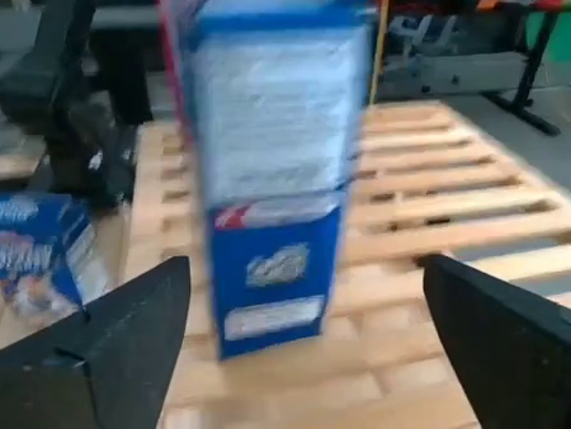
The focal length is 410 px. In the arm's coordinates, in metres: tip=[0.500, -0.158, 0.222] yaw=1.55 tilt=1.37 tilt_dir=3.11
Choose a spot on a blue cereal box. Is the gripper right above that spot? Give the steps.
Blue cereal box: at (32, 227)
Going straight down, the gripper lands at: (301, 402)
Gap right in the picture ≈ -0.183 m
Gap up in the picture ≈ 0.159 m
Picture right, in the arm's axes = (cos(yaw), sin(yaw)) = (cos(1.55), sin(1.55)) = (0.021, 1.000)
Picture up, in the arm's axes = (-sin(yaw), cos(yaw)) = (-1.000, 0.021)
Move = gap right * picture right + gap up * picture up = -0.183 * (0.021, 1.000) + 0.159 * (-1.000, 0.021) = (-0.163, -0.180) m
Goal = tip + move = (0.500, -0.158) + (-0.163, -0.180) = (0.337, -0.338) m
Distance to move = sqrt((-0.163)^2 + (-0.180)^2) = 0.243 m
Lined up (within 0.02 m)? 0.243 >= 0.02, so no
